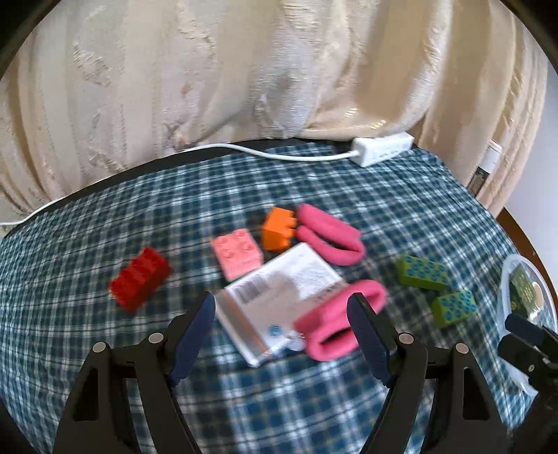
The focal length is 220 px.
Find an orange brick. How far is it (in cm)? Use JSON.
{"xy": [278, 231], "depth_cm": 19.4}
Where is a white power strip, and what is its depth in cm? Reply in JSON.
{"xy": [380, 148], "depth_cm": 32.5}
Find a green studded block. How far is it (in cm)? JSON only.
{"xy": [421, 273], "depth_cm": 18.2}
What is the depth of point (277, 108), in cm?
28.3
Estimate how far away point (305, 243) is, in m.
0.20
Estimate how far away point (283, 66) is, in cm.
21.3
